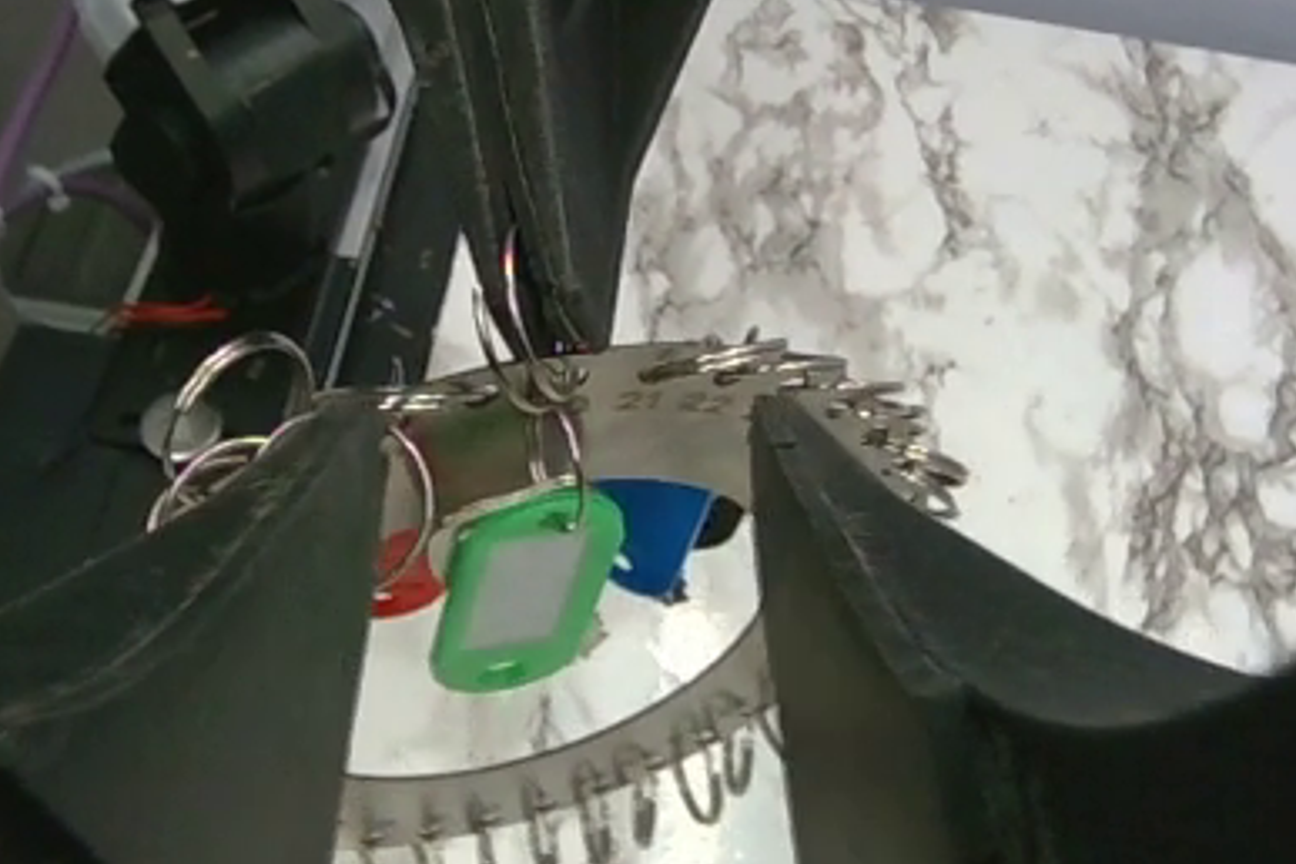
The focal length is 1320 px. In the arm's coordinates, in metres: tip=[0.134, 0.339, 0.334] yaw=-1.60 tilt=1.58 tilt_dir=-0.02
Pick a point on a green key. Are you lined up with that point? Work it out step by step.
Green key: pixel (534, 557)
Spot straight below the gripper: (545, 507)
Gap right in the picture ~ -0.001 m
Gap up in the picture ~ -0.001 m
Picture right, in the arm's axes = (cos(yaw), sin(yaw)) = (cos(-1.60), sin(-1.60)) = (-0.029, -1.000)
Picture up, in the arm's axes = (-sin(yaw), cos(yaw)) = (1.000, -0.029)
Move = gap right * picture right + gap up * picture up = -0.001 * (-0.029, -1.000) + (-0.001) * (1.000, -0.029) = (-0.001, 0.001) m
New position = tip + move = (0.134, 0.339) + (-0.001, 0.001) = (0.133, 0.340) m
Length of the move = sqrt((-0.001)**2 + 0.001**2) = 0.001 m
Lined up (within 0.02 m)? 0.001 < 0.02, so yes
